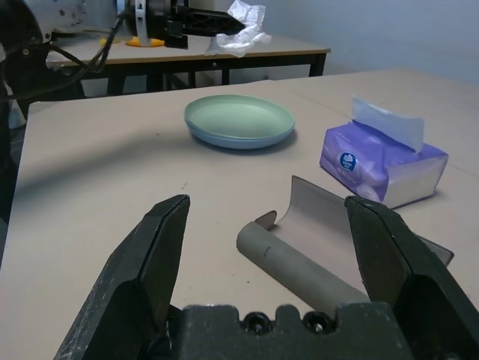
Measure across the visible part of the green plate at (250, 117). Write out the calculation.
Actual span: about 18.9 cm
Edge pixels: (185, 112), (294, 122)
Span in the image = sqrt((294 - 185)^2 + (122 - 112)^2) = 109 px
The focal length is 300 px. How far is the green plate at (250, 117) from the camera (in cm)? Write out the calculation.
Depth = focal length * actual span / span in the image = 300 * 18.9 / 109 = 52.0 cm
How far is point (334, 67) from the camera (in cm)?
178.1
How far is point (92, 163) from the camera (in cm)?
40.3
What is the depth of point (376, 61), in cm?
151.4
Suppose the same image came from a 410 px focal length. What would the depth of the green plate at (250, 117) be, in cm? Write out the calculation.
Depth = focal length * actual span / span in the image = 410 * 18.9 / 109 = 71.1 cm
